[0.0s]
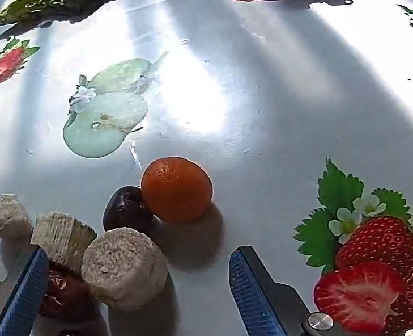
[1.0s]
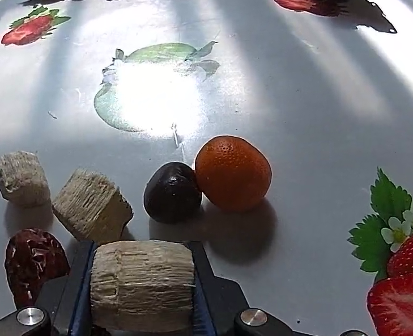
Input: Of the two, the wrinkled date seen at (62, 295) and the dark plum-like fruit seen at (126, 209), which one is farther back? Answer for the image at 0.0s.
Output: the dark plum-like fruit
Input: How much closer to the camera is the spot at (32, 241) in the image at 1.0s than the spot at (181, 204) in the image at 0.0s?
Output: 0.035 metres
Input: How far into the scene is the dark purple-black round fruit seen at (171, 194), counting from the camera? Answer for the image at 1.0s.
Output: 0.137 metres
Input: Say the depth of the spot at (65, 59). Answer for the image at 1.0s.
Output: 0.238 metres
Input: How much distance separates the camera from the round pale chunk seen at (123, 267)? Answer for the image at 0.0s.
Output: 0.127 metres
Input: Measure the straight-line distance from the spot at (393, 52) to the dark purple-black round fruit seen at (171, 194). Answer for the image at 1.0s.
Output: 0.198 metres
